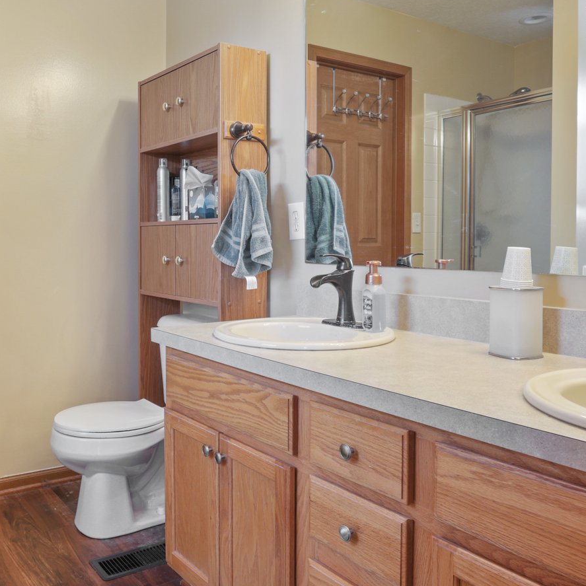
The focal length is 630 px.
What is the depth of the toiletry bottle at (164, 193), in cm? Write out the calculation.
Endpoints: (163, 157), (164, 221)
Physical span ≈ 25.7 cm
Span in pixels = √((164 - 163)² + (221 - 157)²) = 64 px
Depth = focal length × physical span / span in pixels = 630 × 25.7 / 64 = 253.0 cm
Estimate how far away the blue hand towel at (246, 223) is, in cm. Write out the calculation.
Endpoints: (243, 168), (252, 276)
Physical span ≈ 34.8 cm
Span in pixels = √((252 - 243)² + (276 - 168)²) = 108 px
Depth = focal length × physical span / span in pixels = 630 × 34.8 / 108 = 203.0 cm
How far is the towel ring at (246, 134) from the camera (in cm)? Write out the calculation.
Endpoints: (239, 121), (239, 175)
Physical span ≈ 18.2 cm
Span in pixels = 175 - 121 = 54 px
Depth = focal length × physical span / span in pixels = 630 × 18.2 / 54 = 212.3 cm
